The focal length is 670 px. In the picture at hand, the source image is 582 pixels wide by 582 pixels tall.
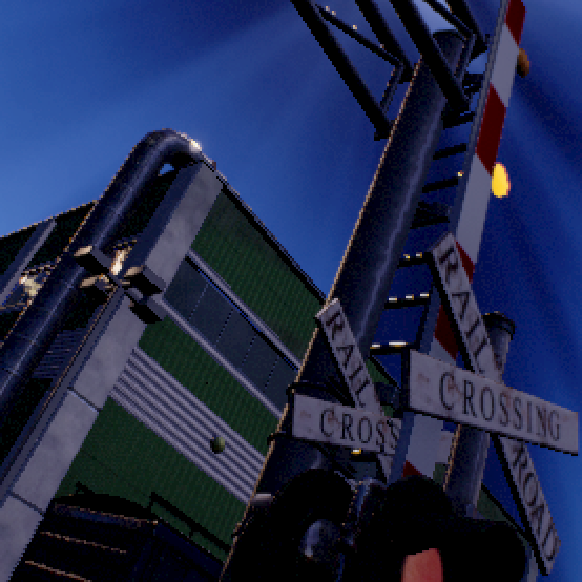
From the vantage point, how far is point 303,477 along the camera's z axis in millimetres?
2917

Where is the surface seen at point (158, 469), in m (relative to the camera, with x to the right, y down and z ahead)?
(-3.29, 4.41, 16.26)

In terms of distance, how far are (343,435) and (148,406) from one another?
1302 centimetres

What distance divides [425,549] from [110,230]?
612 inches

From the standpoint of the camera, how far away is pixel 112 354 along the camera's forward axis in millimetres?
15387

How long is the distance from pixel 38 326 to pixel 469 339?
43.9 feet

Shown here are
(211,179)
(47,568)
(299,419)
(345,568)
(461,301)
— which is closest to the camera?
(345,568)

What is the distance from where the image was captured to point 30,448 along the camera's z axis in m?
12.7

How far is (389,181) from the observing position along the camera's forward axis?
19.0 feet

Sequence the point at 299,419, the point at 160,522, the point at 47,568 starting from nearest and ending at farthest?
the point at 299,419, the point at 160,522, the point at 47,568

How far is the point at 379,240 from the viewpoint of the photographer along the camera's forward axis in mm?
5427

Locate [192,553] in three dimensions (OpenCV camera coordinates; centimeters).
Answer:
(-154, 405, 1021)

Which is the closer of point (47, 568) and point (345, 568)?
point (345, 568)

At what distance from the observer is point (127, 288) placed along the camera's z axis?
1484cm

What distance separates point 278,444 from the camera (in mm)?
4480

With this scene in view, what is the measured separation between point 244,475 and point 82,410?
5694 mm

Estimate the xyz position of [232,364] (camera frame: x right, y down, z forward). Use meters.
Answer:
(-1.69, 2.07, 18.66)

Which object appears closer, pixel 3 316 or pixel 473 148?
pixel 473 148

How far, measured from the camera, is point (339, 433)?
395 centimetres

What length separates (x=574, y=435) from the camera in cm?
428

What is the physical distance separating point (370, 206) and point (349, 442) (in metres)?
2.32

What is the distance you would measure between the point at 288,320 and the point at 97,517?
1095 cm

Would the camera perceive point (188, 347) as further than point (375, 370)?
No
